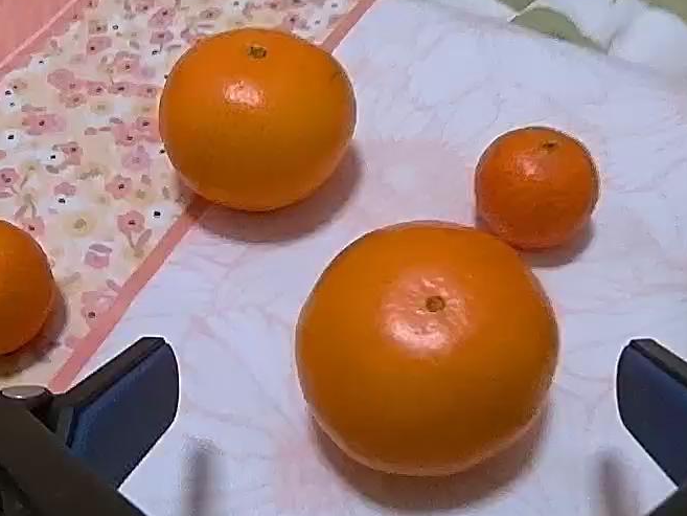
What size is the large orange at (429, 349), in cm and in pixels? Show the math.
Actual size ≈ 5.7 cm
Edges: (295, 349), (557, 349)
Size in the image = 557 - 295 = 262 px
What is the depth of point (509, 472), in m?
0.177
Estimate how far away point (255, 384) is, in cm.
19.2
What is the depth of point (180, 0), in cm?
31.0
